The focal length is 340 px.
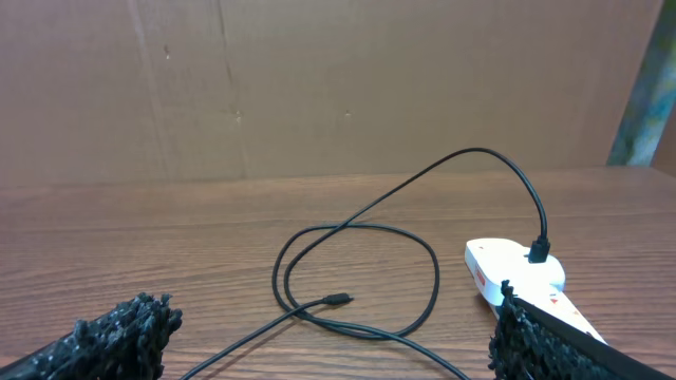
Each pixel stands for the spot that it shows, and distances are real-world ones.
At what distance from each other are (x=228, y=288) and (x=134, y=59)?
43.1 cm

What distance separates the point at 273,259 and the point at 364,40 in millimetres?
364

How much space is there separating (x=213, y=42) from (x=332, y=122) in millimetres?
230

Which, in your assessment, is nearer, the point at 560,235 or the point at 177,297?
the point at 177,297

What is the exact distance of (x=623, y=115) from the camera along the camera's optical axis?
57.5cm

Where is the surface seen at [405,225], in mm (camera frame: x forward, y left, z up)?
(472, -96, -51)

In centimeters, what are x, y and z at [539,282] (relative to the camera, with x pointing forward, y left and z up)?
(28.5, -17.1, -7.9)

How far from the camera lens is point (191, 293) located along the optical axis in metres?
0.369

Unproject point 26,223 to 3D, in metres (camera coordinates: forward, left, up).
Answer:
(0.531, 0.481, -0.054)

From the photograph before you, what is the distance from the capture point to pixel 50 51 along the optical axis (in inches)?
22.06

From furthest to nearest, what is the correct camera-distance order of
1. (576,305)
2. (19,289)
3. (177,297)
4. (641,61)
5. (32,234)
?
1. (641,61)
2. (32,234)
3. (19,289)
4. (177,297)
5. (576,305)

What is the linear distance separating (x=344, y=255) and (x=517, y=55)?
1.389 feet

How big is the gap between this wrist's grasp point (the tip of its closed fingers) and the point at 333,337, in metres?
0.237

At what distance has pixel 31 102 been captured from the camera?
597 millimetres

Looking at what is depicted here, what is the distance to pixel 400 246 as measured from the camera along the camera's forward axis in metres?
0.427

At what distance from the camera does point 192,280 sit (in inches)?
15.30

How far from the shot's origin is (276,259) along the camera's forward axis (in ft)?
1.369

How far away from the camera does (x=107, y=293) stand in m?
0.376

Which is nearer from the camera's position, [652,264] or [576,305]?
[576,305]

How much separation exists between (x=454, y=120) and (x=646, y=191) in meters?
0.307

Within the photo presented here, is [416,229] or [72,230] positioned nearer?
[416,229]

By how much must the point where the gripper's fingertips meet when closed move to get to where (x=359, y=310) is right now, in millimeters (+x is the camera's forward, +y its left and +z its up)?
(242, -25, -85)

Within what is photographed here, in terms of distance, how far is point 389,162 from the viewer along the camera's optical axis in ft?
2.042

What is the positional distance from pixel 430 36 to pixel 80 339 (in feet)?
1.889

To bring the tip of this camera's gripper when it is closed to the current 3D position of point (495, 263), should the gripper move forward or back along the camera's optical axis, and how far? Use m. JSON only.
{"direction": "forward", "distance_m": 0.218}

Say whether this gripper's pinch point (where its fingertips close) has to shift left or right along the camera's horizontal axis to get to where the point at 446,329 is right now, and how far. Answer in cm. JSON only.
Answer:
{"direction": "right", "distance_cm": 10.2}

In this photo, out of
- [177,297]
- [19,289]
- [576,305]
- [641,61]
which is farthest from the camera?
[641,61]
